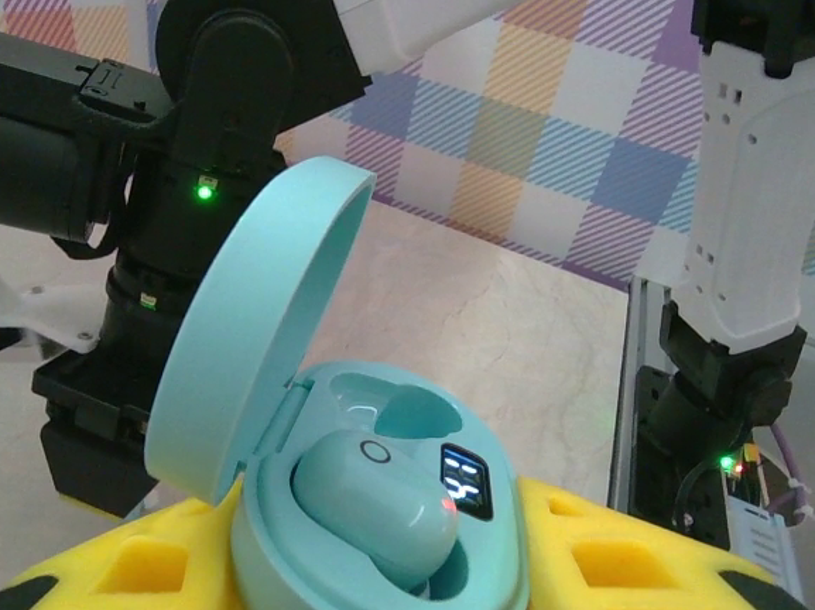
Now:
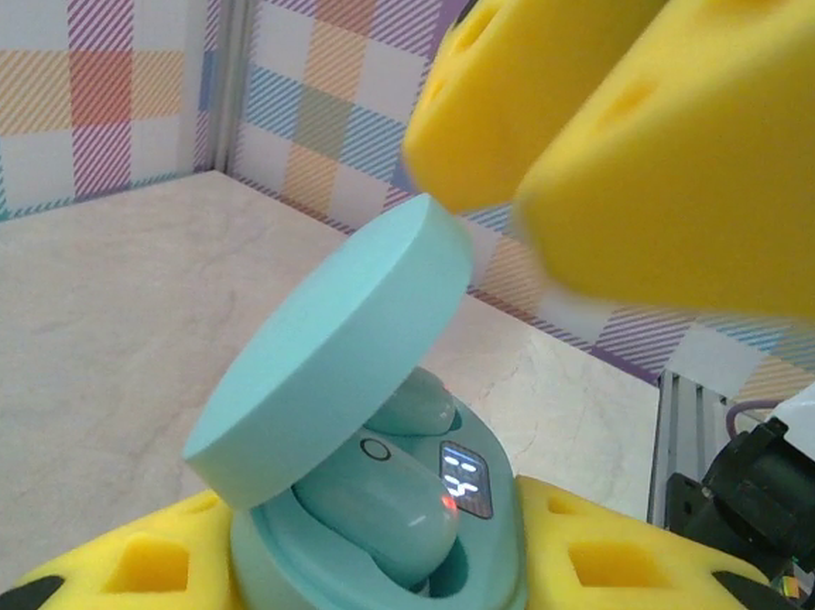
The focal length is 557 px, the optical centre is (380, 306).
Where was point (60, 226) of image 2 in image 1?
hidden
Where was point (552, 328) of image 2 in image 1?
[523, 248]
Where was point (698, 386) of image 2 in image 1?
[666, 288]
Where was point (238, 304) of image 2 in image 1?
hidden
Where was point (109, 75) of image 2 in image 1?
[51, 35]
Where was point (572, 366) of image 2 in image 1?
[543, 280]
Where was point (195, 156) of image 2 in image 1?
hidden
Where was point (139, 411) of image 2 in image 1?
hidden
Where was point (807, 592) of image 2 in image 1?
[764, 455]
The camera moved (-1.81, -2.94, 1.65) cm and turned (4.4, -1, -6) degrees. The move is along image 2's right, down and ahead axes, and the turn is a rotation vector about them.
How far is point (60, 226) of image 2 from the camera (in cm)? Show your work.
Match in image 1: hidden, so can't triangulate
Depth: about 61.8 cm
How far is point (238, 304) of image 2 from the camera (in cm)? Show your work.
Match in image 1: hidden, so can't triangulate
Depth: about 58.5 cm
